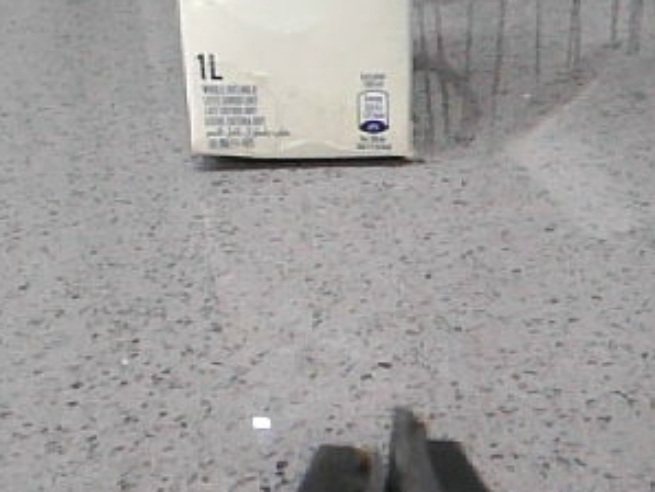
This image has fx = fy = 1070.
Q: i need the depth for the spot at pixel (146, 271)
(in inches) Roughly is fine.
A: 12
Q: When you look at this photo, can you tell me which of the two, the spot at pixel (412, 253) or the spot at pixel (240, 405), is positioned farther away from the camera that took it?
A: spot at pixel (412, 253)
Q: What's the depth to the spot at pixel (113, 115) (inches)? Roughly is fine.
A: 17
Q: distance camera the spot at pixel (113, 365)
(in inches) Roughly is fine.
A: 10
